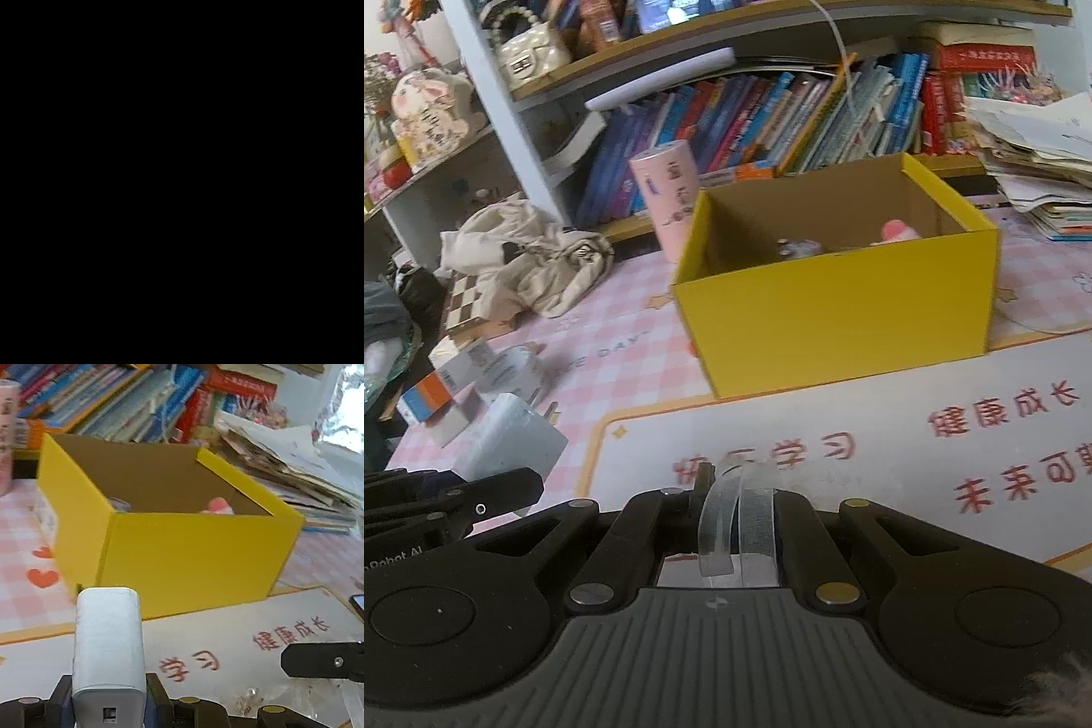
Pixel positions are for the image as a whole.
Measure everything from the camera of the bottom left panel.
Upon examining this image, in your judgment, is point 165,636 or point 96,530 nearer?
point 96,530

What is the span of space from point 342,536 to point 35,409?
2.211 ft

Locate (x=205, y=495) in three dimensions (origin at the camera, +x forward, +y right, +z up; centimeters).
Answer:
(55.9, 3.6, 7.3)

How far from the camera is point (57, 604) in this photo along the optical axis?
35.3 cm

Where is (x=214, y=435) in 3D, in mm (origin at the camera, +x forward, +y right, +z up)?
(859, 78, 251)

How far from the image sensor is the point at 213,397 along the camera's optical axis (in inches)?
31.69

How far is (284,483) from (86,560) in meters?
0.523

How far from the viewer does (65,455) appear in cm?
37.2

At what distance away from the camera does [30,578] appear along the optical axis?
37.4cm

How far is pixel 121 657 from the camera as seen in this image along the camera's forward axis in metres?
0.122

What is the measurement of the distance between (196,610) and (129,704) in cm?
30.0

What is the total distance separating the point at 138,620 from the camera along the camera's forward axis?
5.54 inches

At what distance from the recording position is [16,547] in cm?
41.2

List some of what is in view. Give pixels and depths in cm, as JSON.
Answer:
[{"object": "yellow box", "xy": [179, 543], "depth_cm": 33.8}, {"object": "white charger", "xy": [108, 663], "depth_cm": 12.0}]

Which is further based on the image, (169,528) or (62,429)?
(62,429)

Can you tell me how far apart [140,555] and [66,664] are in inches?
4.33

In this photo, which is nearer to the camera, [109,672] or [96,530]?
[109,672]

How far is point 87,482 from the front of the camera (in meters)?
0.326
